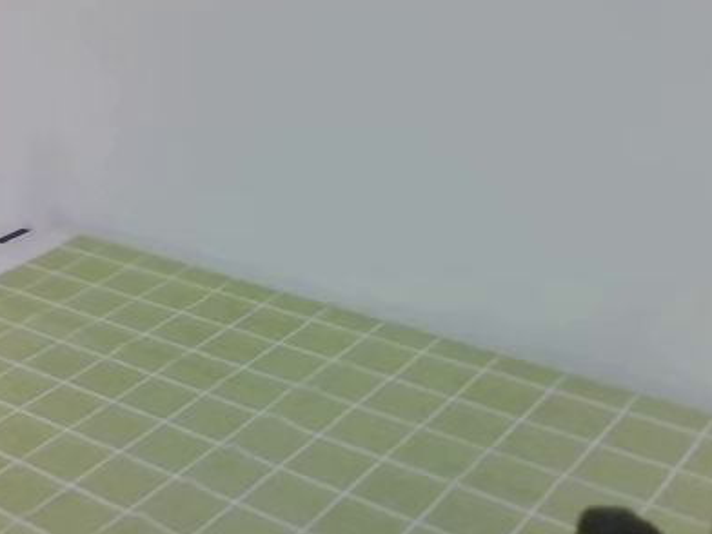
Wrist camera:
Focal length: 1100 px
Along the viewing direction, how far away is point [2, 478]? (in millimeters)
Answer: 634
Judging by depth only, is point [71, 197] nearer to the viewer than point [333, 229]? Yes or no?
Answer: No.
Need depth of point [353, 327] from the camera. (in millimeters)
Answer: 784
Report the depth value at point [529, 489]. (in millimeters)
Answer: 608
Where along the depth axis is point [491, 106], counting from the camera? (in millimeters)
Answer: 683
